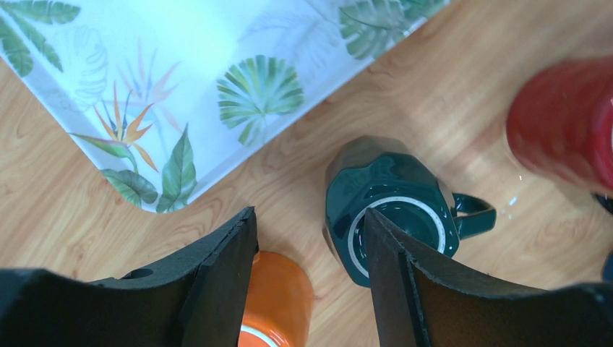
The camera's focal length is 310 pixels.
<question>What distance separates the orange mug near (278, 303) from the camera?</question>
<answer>22.4 cm</answer>
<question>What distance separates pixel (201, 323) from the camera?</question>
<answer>7.3 cm</answer>
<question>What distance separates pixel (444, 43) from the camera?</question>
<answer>23.1 cm</answer>
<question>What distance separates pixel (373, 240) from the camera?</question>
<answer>12.3 cm</answer>
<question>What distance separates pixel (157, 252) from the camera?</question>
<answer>29.3 cm</answer>
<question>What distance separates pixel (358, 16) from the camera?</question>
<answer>22.7 cm</answer>
